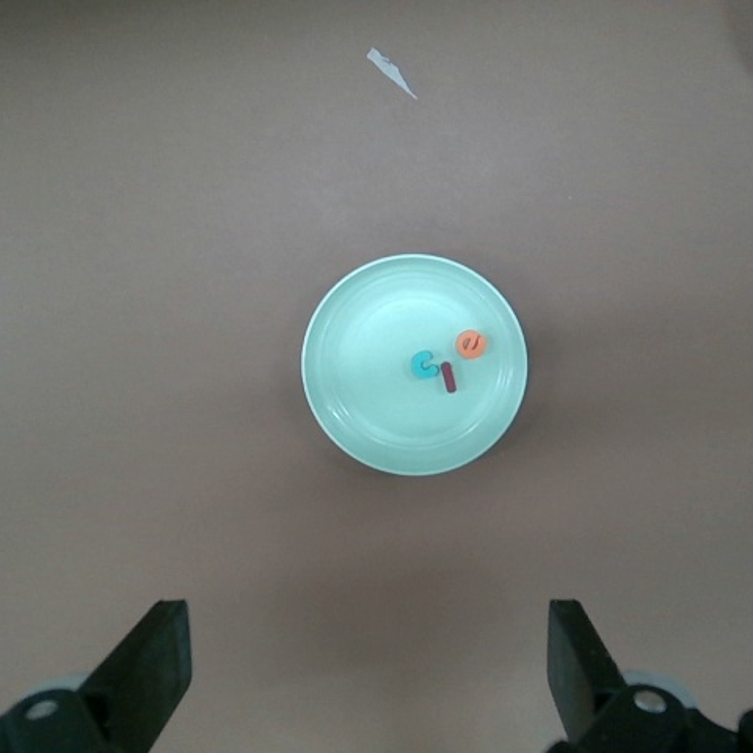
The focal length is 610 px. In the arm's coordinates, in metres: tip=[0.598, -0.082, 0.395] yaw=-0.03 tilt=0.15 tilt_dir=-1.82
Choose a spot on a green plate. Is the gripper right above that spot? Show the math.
Green plate: at (375, 394)
Going straight down, the gripper lands at: (412, 347)
Error right in the picture ≈ -0.034 m
Error up in the picture ≈ -0.042 m
Picture right, in the arm's axes = (cos(yaw), sin(yaw)) = (cos(-0.03), sin(-0.03)) = (1.000, -0.030)
Picture up, in the arm's axes = (-sin(yaw), cos(yaw)) = (0.030, 1.000)
Move = error right × picture right + error up × picture up = -0.034 × (1.000, -0.030) + (-0.042) × (0.030, 1.000) = (-0.035, -0.041) m
Target = tip + move = (0.598, -0.082) + (-0.035, -0.041) = (0.563, -0.123) m
Distance to move = √((-0.035)² + (-0.041)²) = 0.054 m
Lined up (within 0.02 m)? 0.054 ≥ 0.02, so no
